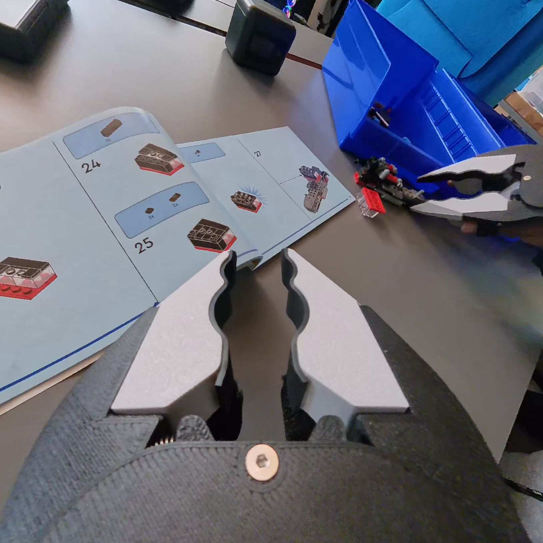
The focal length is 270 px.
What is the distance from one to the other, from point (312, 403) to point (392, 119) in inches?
26.10

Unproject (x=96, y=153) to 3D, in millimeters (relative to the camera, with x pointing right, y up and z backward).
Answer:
(-105, 70, -159)

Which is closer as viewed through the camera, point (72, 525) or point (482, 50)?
point (72, 525)

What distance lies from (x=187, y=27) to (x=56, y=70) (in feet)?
0.723

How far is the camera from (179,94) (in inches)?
10.65

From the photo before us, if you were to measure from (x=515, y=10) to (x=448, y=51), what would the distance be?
3.91 inches

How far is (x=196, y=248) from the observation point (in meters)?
0.155

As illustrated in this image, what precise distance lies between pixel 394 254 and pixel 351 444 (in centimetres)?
29.5

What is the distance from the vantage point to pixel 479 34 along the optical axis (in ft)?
1.775

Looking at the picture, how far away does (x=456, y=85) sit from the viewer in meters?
0.487

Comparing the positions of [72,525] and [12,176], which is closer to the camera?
[72,525]

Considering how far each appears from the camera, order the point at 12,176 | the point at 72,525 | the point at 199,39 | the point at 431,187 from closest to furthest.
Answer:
the point at 72,525, the point at 12,176, the point at 199,39, the point at 431,187

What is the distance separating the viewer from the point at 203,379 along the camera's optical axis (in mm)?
68

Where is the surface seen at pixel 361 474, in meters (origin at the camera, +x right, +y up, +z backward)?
(0.016, -0.037, -0.048)

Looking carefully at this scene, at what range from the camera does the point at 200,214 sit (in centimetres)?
16.4

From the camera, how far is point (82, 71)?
222mm

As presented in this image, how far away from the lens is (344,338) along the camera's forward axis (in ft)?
0.267

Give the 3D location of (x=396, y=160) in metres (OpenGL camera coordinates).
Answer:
(0.171, 0.151, -0.384)

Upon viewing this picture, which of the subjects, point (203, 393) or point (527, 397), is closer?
point (203, 393)

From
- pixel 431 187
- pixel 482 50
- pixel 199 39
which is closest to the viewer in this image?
pixel 199 39

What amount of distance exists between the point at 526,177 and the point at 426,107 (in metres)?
0.290

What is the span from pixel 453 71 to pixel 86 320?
773 mm

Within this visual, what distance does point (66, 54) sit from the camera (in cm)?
22.3
